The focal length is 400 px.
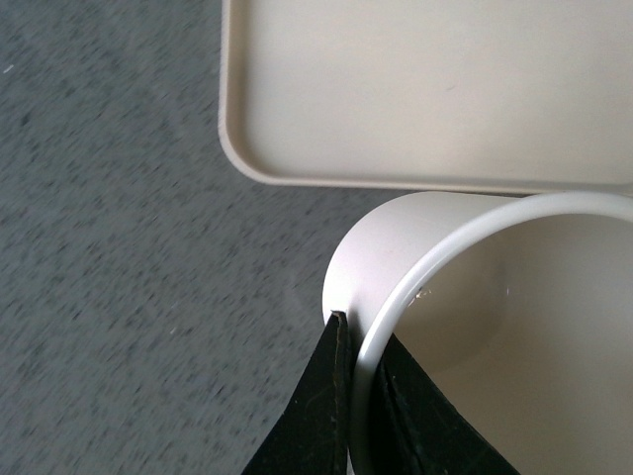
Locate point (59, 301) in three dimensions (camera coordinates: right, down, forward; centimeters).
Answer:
(-13.9, 3.2, 21.3)

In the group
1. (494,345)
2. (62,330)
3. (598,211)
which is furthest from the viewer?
(62,330)

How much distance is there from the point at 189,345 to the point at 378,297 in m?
0.169

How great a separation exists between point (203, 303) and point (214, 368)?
0.037 m

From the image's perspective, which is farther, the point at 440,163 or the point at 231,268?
the point at 440,163

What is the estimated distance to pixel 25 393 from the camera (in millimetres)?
207

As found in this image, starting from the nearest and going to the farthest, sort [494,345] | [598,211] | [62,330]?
1. [598,211]
2. [494,345]
3. [62,330]

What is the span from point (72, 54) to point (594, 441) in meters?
0.303

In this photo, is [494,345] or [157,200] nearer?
[494,345]

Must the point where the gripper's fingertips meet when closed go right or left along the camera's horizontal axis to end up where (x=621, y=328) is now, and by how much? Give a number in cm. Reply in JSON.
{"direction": "right", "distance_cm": 8.6}

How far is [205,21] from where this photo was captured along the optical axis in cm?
24.2

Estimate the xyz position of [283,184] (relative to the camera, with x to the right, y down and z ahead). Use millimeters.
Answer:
(-19, -34, 235)

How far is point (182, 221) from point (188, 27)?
0.120 m

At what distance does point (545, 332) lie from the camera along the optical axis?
147 mm

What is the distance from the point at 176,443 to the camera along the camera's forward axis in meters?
0.215

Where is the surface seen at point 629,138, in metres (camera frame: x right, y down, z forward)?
(0.220, -0.073, 0.274)

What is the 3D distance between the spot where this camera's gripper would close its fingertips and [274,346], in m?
0.136

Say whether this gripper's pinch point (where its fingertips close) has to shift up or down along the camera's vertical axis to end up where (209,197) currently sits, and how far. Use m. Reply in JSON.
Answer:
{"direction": "up", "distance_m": 0.048}

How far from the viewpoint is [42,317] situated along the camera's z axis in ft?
0.692

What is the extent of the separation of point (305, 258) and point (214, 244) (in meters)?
0.053

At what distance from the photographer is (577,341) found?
0.135 metres

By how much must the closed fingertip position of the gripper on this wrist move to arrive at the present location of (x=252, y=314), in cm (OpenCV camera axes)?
(-4.5, 2.0, 12.6)

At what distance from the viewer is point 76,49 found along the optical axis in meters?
0.229

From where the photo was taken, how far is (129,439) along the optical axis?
212 mm

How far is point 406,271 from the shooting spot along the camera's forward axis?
73mm

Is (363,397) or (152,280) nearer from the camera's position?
(363,397)

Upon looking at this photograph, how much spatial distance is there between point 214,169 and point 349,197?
0.271 feet
